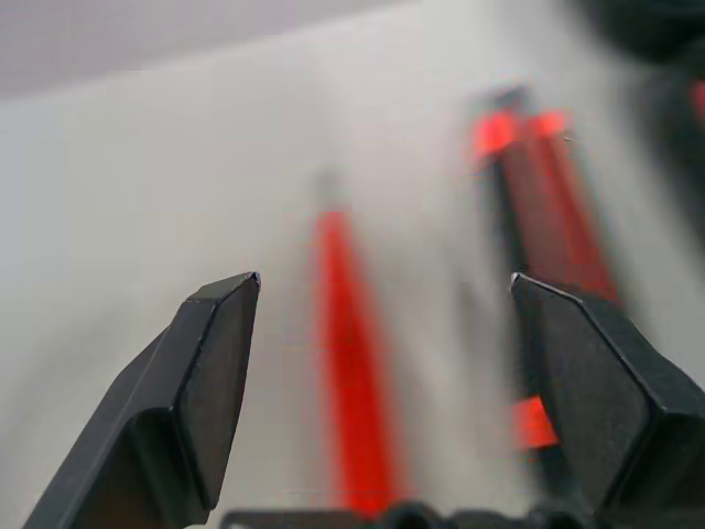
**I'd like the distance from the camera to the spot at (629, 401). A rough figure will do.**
6 centimetres.

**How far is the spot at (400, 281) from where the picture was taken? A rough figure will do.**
13 centimetres.

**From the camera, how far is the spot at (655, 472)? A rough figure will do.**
6 centimetres.

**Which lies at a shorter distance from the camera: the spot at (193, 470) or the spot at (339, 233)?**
The spot at (193, 470).

